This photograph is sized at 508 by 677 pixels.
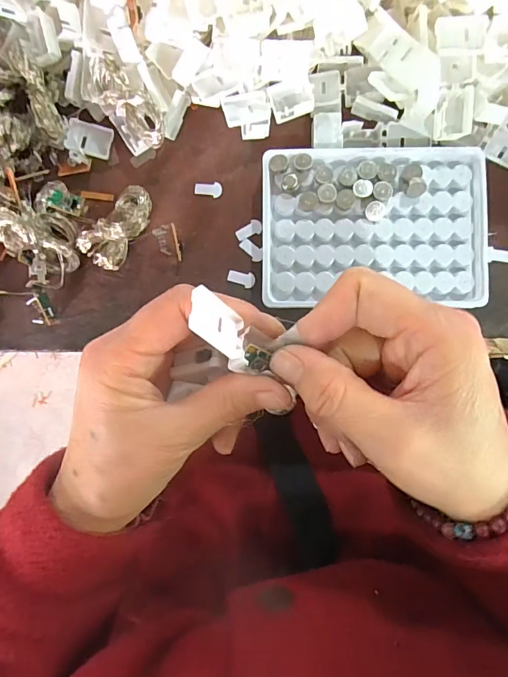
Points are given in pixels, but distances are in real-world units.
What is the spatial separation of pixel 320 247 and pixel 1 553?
0.730 feet

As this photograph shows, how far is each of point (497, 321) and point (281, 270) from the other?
0.450 feet

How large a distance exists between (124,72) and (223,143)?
0.07 meters

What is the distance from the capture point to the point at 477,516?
0.543 feet

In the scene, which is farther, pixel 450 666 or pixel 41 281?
pixel 41 281

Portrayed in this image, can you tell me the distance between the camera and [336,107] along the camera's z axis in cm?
26.6

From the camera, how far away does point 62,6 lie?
0.24m

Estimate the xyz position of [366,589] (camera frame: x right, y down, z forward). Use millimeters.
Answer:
(60, 133, 224)

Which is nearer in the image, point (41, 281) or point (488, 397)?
point (488, 397)

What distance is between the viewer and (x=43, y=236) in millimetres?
253

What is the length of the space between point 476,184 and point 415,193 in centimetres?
3.9

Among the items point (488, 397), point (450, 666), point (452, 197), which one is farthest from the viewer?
point (452, 197)

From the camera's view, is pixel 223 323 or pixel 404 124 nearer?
pixel 223 323

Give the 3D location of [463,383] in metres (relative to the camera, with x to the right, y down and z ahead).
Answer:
(0.075, 0.016, 0.152)

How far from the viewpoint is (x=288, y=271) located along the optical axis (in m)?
0.25

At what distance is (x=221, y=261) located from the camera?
26.8cm

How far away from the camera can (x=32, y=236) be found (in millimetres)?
241

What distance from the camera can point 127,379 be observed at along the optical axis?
0.571 ft

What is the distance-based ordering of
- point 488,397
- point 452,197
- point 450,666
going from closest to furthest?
point 488,397 < point 450,666 < point 452,197

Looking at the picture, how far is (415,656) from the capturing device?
0.20 m

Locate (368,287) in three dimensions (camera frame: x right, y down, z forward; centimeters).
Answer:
(4.4, -2.0, 16.3)

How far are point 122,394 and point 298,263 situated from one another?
13.1 cm

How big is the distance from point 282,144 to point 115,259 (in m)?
0.13
